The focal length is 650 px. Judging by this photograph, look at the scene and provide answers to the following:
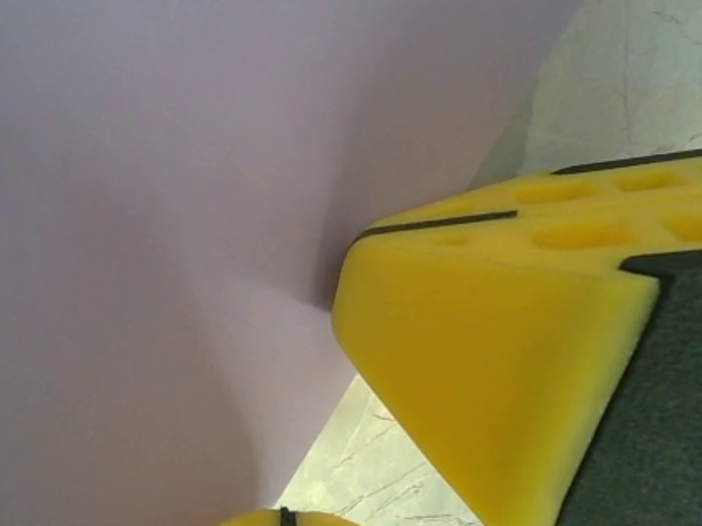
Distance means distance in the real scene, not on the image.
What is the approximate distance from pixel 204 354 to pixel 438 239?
0.034 meters

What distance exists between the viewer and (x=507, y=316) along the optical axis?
0.070 meters

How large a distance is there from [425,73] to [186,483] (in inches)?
2.70

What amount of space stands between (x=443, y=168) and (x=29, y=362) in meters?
0.068

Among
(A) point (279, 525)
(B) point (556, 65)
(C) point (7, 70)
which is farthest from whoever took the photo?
(B) point (556, 65)

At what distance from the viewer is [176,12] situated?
0.069 metres

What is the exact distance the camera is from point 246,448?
0.097 meters

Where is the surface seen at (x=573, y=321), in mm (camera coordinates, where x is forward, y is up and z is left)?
(65, -6, -21)

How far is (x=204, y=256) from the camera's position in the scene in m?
0.081

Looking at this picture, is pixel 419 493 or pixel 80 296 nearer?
pixel 80 296

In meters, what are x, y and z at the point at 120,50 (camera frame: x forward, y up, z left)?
(0.066, 0.022, 0.024)

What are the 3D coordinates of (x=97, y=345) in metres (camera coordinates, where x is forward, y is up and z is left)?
(0.075, -0.010, 0.030)

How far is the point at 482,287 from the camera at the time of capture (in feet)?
0.239

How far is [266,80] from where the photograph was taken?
0.258 ft

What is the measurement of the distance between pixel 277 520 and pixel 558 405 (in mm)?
40

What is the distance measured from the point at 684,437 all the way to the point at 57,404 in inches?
2.65

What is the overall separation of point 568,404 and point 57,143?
58mm

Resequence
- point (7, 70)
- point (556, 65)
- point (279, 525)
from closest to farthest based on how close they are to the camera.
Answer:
point (7, 70), point (279, 525), point (556, 65)

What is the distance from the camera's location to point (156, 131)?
0.234ft

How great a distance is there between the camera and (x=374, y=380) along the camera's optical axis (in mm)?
87

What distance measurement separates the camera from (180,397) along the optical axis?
0.281 ft

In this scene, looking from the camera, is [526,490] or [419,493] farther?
[419,493]

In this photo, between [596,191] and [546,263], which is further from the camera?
[596,191]
